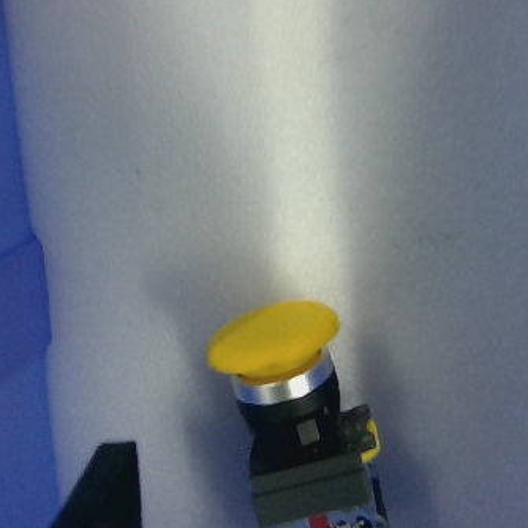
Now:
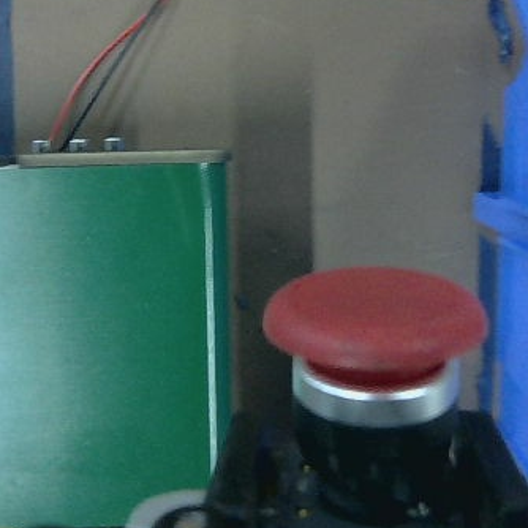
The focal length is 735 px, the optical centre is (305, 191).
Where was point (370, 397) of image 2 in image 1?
moved
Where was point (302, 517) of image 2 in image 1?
on the gripper
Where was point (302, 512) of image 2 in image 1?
on the gripper
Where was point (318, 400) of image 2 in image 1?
moved
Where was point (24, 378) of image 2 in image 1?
out of view
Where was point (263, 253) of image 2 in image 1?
out of view
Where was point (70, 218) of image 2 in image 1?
out of view
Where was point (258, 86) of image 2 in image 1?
out of view
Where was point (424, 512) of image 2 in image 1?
on the gripper
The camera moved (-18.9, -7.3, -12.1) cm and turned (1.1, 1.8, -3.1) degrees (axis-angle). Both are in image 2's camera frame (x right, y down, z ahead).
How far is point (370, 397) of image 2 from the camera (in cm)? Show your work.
Match in image 1: it moved, so can't triangulate
Depth ≈ 13.2 cm
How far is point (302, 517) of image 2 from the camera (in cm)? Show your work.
Match in image 1: it moves with the camera, so can't triangulate
Depth ≈ 11.3 cm
